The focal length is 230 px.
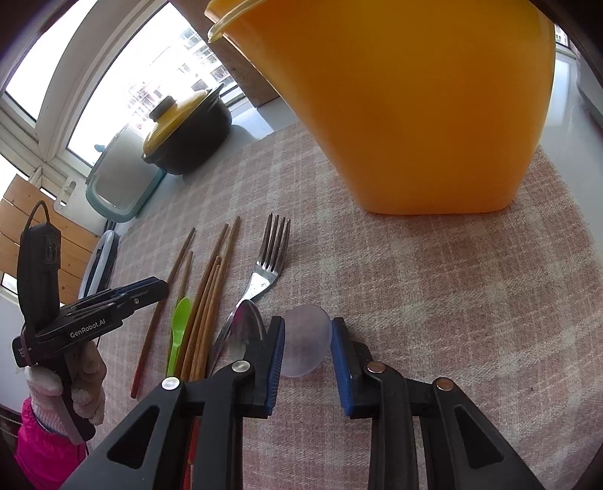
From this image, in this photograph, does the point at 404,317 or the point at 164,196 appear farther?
the point at 164,196

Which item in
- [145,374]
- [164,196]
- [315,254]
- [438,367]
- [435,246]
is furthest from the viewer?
[164,196]

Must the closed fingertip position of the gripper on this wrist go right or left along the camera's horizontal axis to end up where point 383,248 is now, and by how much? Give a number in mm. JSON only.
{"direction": "right", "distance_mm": 47}

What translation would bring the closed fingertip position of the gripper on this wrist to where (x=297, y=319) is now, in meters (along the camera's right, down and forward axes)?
(-0.005, -0.003, 0.006)

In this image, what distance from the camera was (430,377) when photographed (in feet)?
0.303

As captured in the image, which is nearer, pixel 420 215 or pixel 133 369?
pixel 420 215

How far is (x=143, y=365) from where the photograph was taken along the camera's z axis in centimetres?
19.9

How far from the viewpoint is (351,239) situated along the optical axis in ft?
0.475

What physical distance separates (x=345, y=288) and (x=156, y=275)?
23.6 centimetres

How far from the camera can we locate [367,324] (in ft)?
0.393

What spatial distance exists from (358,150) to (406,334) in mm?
92

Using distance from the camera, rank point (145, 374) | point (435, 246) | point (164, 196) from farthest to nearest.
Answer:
point (164, 196) > point (145, 374) > point (435, 246)

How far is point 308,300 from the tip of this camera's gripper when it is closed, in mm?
18

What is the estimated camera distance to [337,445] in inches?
3.82

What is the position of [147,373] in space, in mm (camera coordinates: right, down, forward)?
(-172, 123, 191)

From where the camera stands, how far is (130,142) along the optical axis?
32.0 cm

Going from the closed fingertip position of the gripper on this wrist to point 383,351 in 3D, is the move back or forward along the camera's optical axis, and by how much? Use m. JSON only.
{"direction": "back", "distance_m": 0.019}

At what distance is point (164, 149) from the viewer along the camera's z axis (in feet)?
0.851

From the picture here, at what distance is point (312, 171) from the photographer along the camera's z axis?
0.186 metres

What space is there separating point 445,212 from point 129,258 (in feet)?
1.467

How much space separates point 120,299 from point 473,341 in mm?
244

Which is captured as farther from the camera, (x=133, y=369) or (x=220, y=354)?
(x=133, y=369)

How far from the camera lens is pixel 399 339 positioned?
108 mm

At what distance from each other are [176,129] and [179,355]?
27.7 cm

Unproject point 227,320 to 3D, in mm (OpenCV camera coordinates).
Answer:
(-57, 43, 163)

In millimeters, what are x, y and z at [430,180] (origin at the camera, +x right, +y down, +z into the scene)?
(61, -39, 95)

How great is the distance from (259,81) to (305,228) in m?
0.296
